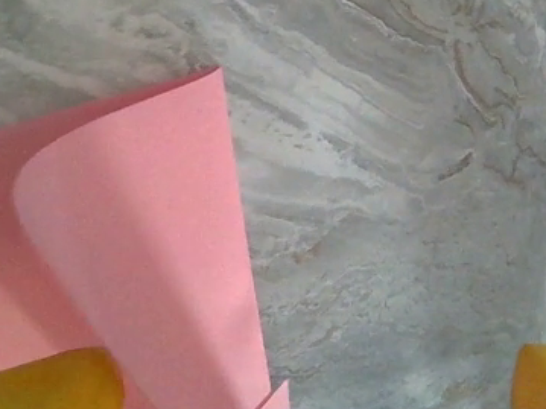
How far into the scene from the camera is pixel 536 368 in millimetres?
84

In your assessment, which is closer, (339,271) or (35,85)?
(35,85)

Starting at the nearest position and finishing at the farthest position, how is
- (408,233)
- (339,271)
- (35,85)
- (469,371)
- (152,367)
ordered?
1. (35,85)
2. (152,367)
3. (339,271)
4. (408,233)
5. (469,371)

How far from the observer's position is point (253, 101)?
146 millimetres

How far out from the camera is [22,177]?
0.346 ft

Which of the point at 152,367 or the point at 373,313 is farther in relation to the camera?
the point at 373,313

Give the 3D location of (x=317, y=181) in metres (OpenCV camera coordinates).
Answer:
(0.013, -0.007, 0.172)

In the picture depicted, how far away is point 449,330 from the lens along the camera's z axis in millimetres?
264

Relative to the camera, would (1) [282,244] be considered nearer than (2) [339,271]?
Yes

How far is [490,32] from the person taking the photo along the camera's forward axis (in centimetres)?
21.5

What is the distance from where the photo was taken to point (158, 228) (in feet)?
0.425

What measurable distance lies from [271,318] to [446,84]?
0.330 feet

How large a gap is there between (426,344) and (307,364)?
7.8cm

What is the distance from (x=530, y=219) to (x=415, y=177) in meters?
0.118

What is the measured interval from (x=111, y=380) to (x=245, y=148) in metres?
0.071

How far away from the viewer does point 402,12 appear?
0.575 feet

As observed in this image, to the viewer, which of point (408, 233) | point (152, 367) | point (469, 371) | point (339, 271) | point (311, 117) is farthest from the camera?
point (469, 371)

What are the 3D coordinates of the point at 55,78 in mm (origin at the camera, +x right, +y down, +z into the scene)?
(-40, -24, 112)

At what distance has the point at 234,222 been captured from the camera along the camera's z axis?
0.501ft

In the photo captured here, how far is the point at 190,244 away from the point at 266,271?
0.036m

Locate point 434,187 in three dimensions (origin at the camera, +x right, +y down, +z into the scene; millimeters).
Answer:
(60, -6, 219)

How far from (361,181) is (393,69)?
0.036 metres

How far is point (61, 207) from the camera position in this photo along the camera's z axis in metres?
0.112
